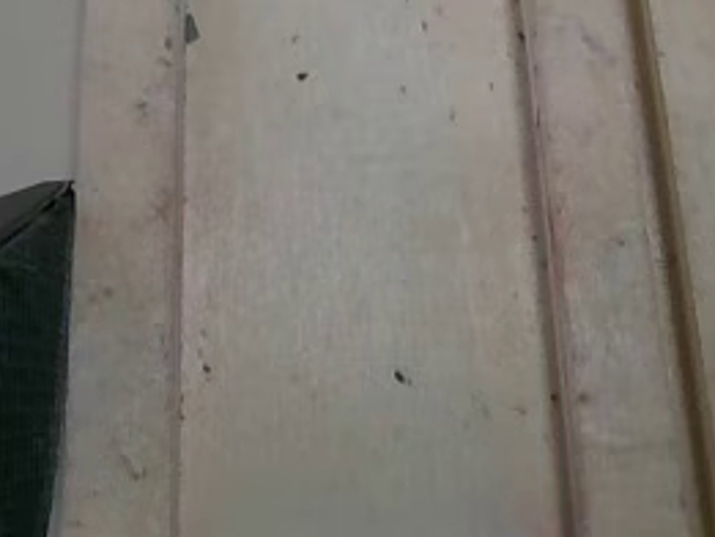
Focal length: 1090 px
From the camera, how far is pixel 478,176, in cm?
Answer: Approximately 10.1 centimetres.
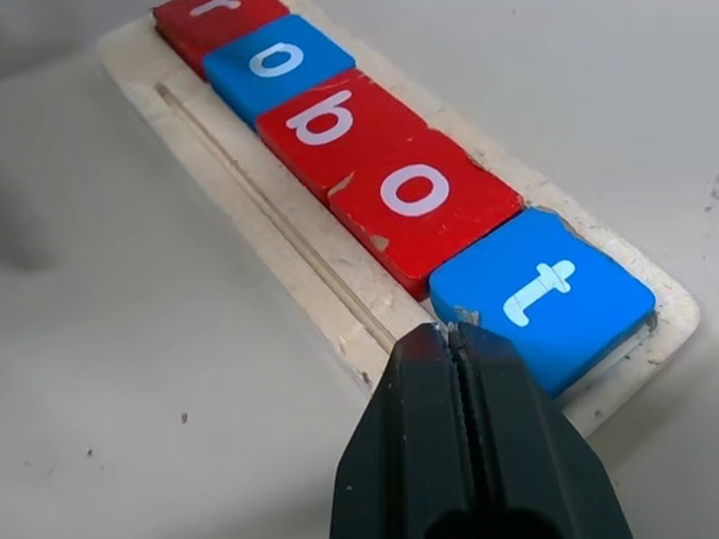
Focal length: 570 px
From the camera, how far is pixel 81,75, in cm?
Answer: Approximately 17.5 centimetres.
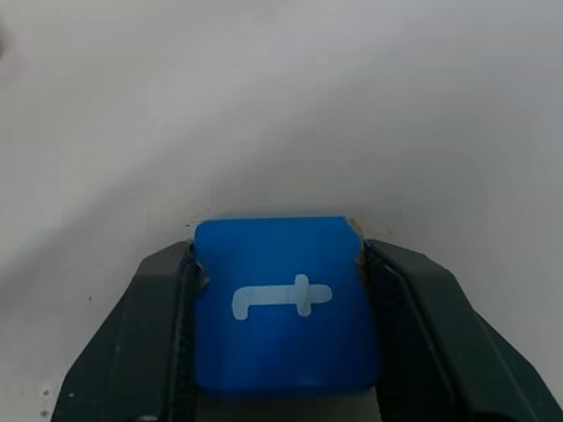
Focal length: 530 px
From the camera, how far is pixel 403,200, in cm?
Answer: Approximately 11.5 centimetres.
